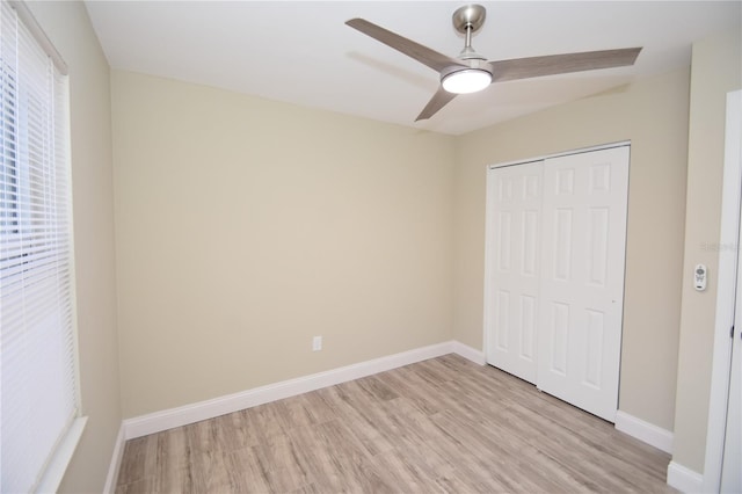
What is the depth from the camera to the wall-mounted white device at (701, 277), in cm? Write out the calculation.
Edges: (701, 264), (700, 291)
True size parallel to the image plane ≈ 15.6 cm
Size in the image = √((701 − 700)² + (291 − 264)²) = 27 px
Focal length ≈ 330 px
Depth = focal length × true size ÷ size in the image = 330 × 15.6 ÷ 27 = 190.7 cm
